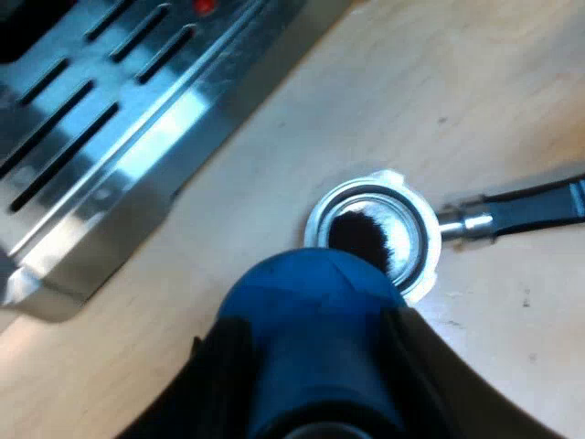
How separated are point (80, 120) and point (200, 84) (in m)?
0.05

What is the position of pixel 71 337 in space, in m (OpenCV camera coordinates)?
(-0.114, 0.052, 0.280)

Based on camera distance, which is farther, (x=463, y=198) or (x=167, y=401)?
(x=463, y=198)

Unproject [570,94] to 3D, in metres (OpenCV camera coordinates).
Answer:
(0.148, -0.076, 0.305)

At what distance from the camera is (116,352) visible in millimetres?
279

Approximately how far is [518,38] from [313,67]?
115 millimetres

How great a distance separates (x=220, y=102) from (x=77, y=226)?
8.3 centimetres

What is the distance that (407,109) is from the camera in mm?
303

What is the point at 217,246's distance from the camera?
11.38 inches

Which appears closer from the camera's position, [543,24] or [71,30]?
[71,30]

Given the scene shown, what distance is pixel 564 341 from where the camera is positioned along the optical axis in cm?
28.1

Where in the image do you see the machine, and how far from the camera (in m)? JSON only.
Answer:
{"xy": [91, 138], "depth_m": 0.241}

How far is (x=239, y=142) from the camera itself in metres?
0.30

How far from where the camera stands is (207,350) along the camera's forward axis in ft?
0.32

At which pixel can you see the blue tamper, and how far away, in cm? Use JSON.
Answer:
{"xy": [310, 310], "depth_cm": 11.9}

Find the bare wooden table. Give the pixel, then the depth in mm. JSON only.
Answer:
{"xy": [274, 165], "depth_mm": 297}

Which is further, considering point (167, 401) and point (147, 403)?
point (147, 403)

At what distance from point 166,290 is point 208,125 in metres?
0.09

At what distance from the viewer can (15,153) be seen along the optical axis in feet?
0.79

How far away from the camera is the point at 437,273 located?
0.29 meters
